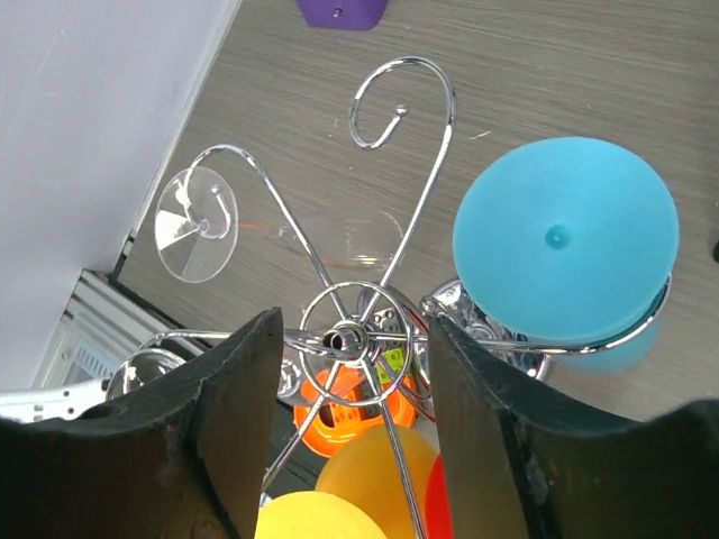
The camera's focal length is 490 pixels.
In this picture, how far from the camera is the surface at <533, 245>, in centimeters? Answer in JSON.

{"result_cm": 17.9}

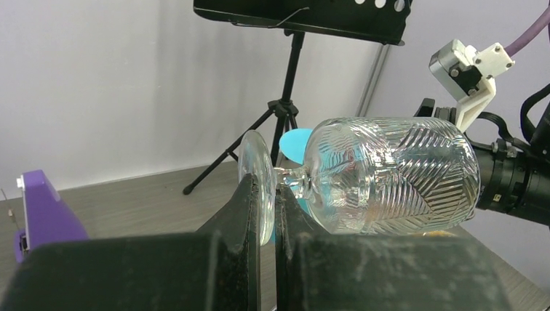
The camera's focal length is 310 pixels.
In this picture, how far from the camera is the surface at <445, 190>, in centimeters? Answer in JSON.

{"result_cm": 14.8}

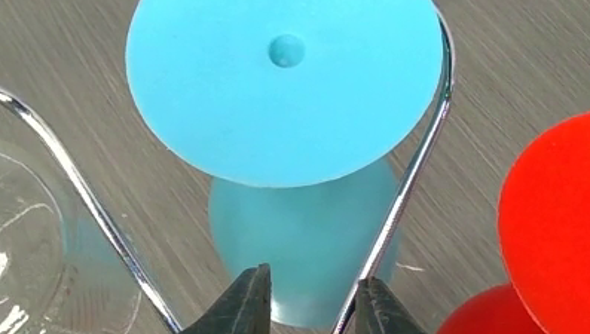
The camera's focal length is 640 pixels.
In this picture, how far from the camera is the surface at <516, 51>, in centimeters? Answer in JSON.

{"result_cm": 59.0}

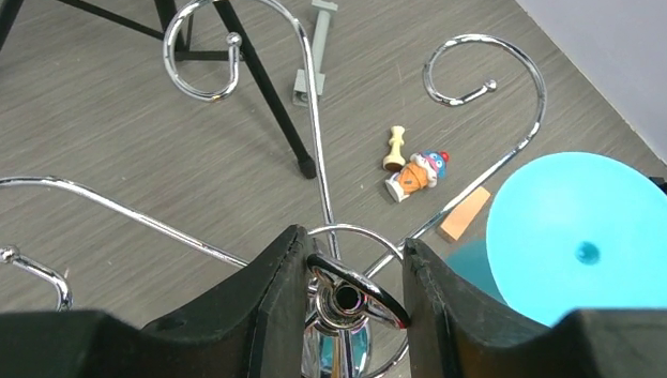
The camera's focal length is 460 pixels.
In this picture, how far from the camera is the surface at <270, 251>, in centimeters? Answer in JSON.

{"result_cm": 12.5}

